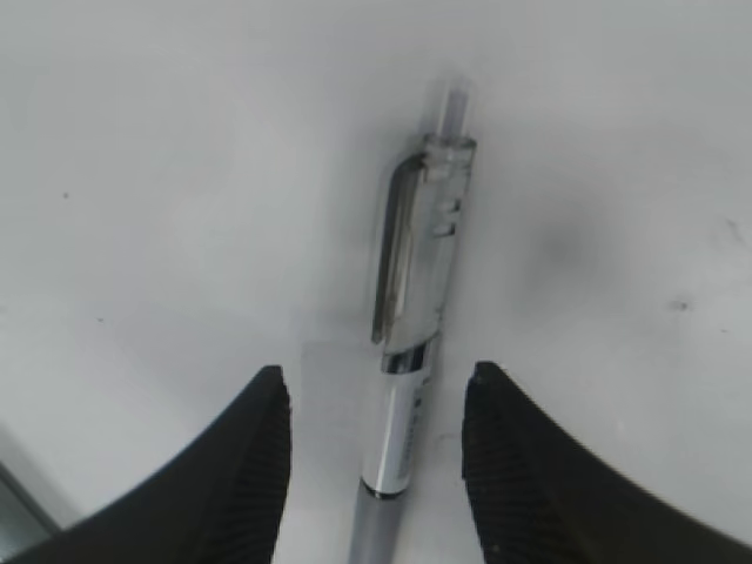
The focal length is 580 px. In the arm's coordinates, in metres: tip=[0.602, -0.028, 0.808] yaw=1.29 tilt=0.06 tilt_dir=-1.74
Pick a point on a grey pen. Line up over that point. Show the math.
Grey pen: at (414, 353)
Going straight down, the gripper lands at: (374, 355)
Error right in the image ≈ 0.009 m
Error up in the image ≈ 0.002 m
Image right, in the arm's axes = (cos(yaw), sin(yaw)) = (cos(1.29), sin(1.29)) = (0.277, 0.961)
Image up, in the arm's axes = (-sin(yaw), cos(yaw)) = (-0.961, 0.277)
Move = error right * image right + error up * image up = 0.009 * (0.277, 0.961) + 0.002 * (-0.961, 0.277) = (0.001, 0.009) m
New position = tip + move = (0.602, -0.028) + (0.001, 0.009) = (0.603, -0.019) m
Length of the move = sqrt(0.001^2 + 0.009^2) = 0.009 m
Already lined up (within 0.02 m)? 0.009 < 0.02, so yes
